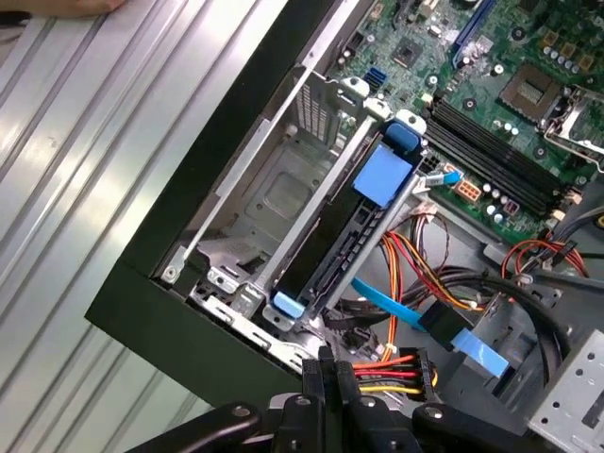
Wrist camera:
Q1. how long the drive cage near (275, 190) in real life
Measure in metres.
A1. 0.137 metres.

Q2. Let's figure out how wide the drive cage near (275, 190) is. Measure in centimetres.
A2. 8.8 centimetres.

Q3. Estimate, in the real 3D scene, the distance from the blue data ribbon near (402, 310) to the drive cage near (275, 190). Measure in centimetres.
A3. 17.0 centimetres.

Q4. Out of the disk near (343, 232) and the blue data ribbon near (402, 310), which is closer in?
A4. The disk.

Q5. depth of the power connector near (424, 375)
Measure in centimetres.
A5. 16.8 centimetres.

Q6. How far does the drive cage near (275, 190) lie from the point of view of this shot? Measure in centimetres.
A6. 34.8 centimetres.

